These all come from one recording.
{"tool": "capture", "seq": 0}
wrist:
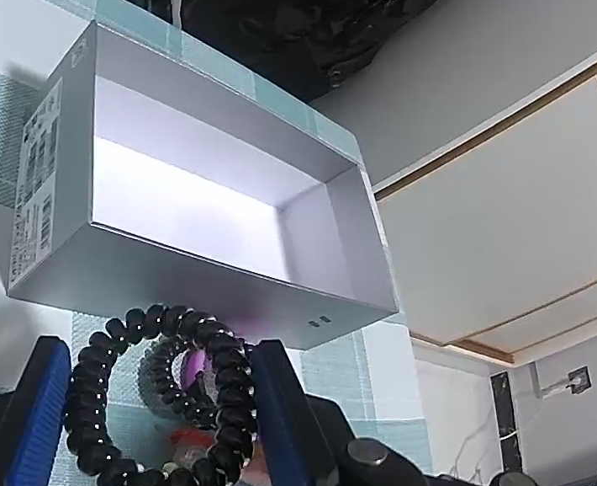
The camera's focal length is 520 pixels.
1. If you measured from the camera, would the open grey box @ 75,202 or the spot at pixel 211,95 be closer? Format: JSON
{"value": "open grey box @ 75,202"}
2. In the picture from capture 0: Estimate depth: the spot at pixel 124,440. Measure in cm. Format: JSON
{"value_cm": 18.4}
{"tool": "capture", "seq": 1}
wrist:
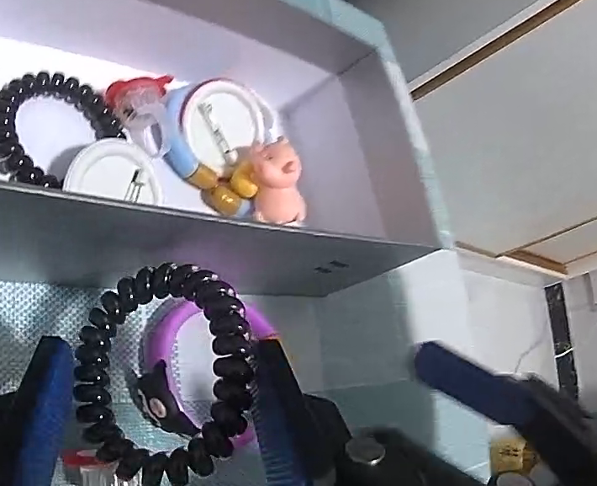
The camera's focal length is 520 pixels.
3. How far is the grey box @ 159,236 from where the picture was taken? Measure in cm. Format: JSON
{"value_cm": 12.2}
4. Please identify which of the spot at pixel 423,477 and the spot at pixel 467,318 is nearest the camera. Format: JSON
{"value": "spot at pixel 423,477"}
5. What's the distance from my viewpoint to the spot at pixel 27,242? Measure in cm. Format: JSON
{"value_cm": 11.0}
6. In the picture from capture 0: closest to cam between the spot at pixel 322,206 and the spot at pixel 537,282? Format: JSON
{"value": "spot at pixel 322,206"}
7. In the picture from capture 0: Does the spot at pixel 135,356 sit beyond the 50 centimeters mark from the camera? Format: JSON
{"value": false}
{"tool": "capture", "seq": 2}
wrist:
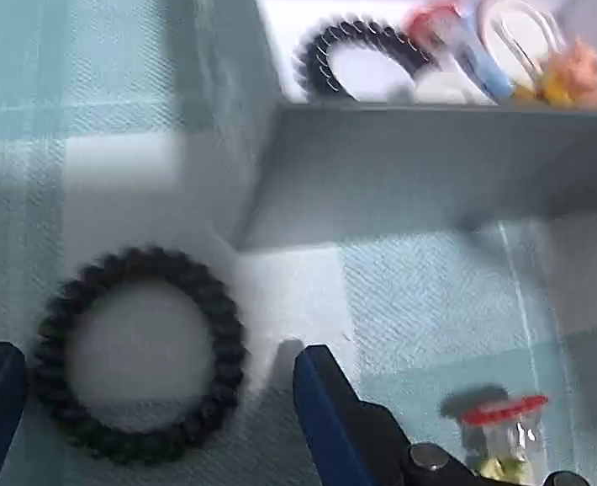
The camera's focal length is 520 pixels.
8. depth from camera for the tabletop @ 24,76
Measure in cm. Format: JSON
{"value_cm": 13.9}
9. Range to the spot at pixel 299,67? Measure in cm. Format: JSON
{"value_cm": 16.1}
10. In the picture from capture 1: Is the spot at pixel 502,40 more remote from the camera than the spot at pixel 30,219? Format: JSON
{"value": true}
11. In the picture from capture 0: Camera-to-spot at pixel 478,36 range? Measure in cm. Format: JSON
{"value_cm": 52.1}
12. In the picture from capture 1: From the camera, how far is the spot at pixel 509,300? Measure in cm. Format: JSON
{"value_cm": 151.5}
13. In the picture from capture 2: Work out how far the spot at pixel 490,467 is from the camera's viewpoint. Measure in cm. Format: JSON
{"value_cm": 12.4}
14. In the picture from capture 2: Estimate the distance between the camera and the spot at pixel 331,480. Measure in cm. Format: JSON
{"value_cm": 9.1}
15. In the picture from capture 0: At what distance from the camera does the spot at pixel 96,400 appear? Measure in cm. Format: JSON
{"value_cm": 10.9}
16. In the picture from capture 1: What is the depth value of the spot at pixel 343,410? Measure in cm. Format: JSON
{"value_cm": 21.8}
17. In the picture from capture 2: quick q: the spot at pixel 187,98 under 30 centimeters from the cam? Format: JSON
{"value": true}
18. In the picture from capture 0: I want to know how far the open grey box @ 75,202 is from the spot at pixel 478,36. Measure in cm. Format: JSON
{"value_cm": 51.0}
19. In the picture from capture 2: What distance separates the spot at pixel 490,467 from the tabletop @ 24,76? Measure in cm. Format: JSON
{"value_cm": 17.7}
